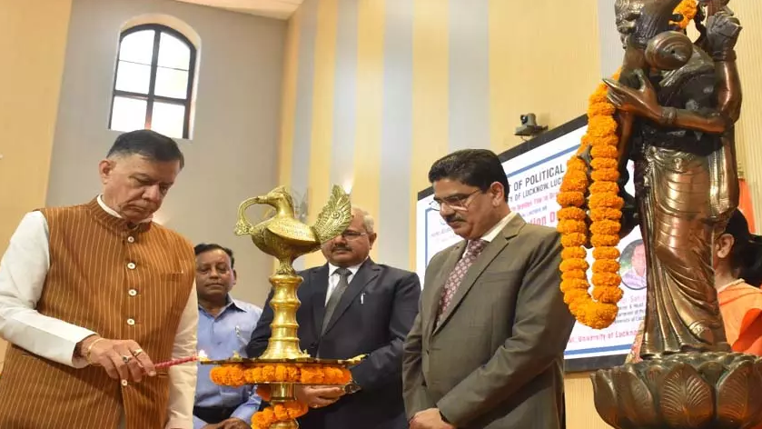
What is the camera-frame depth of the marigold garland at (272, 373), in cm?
164.6
